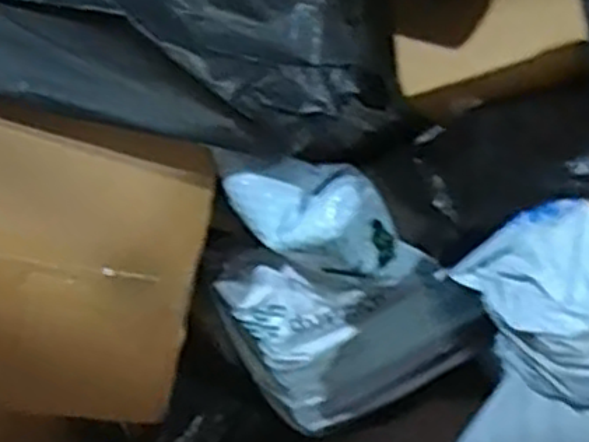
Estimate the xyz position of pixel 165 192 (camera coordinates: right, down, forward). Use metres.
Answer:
(-0.087, -0.019, 0.583)

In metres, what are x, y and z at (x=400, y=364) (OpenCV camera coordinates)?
(0.092, 0.124, 0.764)

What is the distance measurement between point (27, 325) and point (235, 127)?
0.610 ft

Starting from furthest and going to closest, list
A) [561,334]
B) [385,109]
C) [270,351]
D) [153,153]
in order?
[385,109] > [270,351] > [153,153] > [561,334]

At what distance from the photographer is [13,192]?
21.80 inches

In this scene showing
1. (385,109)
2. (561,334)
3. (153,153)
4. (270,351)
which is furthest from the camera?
(385,109)

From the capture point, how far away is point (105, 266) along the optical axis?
22.33 inches

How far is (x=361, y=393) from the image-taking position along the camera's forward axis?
0.757 m

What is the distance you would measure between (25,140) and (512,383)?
422 mm

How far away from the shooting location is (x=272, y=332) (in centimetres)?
65.4

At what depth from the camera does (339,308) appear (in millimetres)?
665

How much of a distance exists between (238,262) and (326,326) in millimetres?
83

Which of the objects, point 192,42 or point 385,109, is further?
point 385,109

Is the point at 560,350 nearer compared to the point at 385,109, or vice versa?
the point at 560,350

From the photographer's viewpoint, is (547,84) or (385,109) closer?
(547,84)

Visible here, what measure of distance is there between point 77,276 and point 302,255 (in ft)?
0.484

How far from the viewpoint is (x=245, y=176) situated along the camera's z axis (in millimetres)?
582

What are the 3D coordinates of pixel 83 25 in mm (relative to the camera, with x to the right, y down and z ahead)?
(-127, -117, 516)

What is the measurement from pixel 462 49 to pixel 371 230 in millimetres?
145

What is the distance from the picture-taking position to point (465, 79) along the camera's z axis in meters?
0.622

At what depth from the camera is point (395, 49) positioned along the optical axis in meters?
0.654

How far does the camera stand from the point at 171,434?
0.748 m

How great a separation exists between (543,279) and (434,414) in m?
0.268
